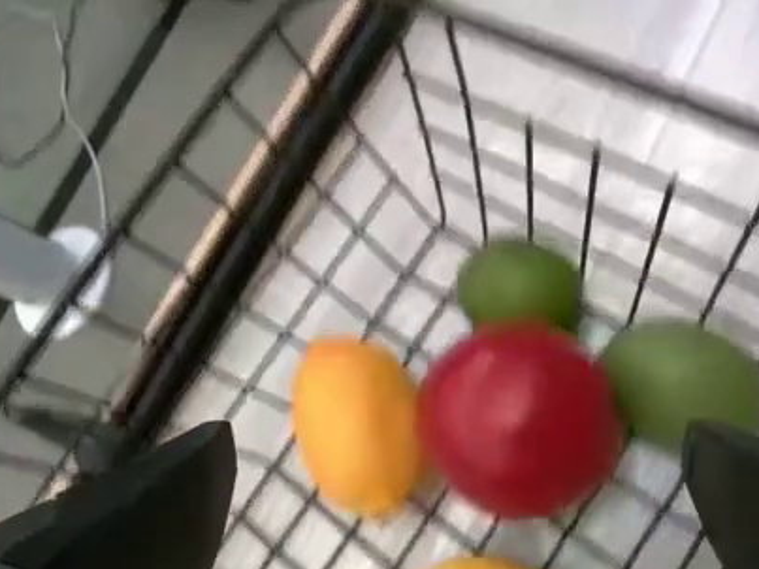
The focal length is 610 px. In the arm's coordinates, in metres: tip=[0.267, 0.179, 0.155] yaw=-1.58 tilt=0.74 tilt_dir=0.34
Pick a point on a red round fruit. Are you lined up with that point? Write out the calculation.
Red round fruit: at (520, 419)
Spot straight below the gripper: (527, 501)
Offset right in the picture ≈ 0.001 m
Offset up in the picture ≈ 0.025 m
Picture right, in the arm's axes = (cos(yaw), sin(yaw)) = (cos(-1.58), sin(-1.58)) = (-0.009, -1.000)
Picture up, in the arm's axes = (-sin(yaw), cos(yaw)) = (1.000, -0.009)
Move = offset right × picture right + offset up × picture up = 0.001 × (-0.009, -1.000) + 0.025 × (1.000, -0.009) = (0.025, -0.001) m
New position = tip + move = (0.267, 0.179) + (0.025, -0.001) = (0.292, 0.178) m
Length of the move = √(0.025² + (-0.001)²) = 0.025 m
Lined up (within 0.02 m)? 0.025 ≥ 0.02, so no
